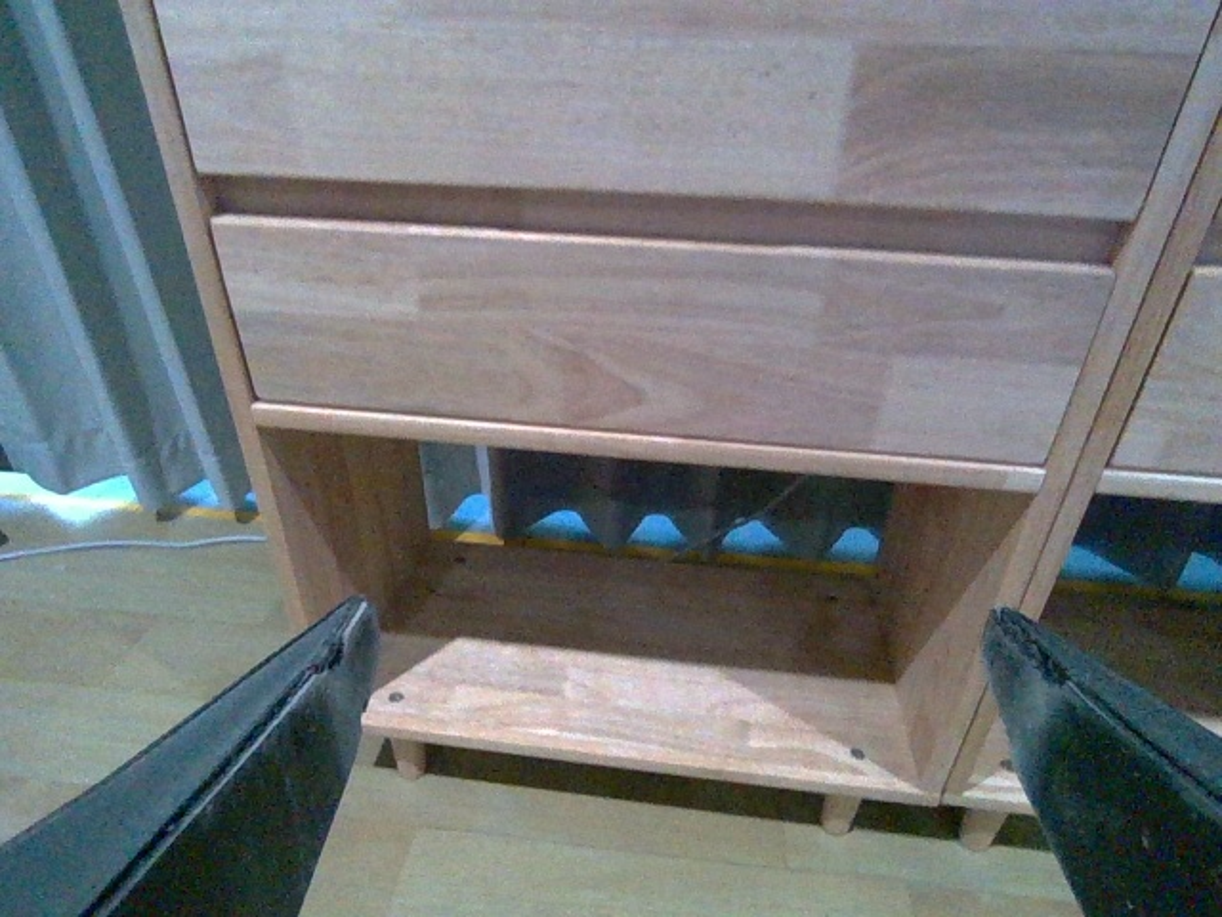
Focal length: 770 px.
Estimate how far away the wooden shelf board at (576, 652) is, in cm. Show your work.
Real span ~ 52.0 cm
Edge pixels: (389, 630), (895, 692)
Span in pixels = sqrt((895 - 389)**2 + (692 - 630)**2) = 510 px
Depth = focal length * real span / span in pixels = 770 * 52.0 / 510 = 78.5 cm
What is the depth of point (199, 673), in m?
0.871
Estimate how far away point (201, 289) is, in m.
0.486
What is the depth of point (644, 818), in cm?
73.9
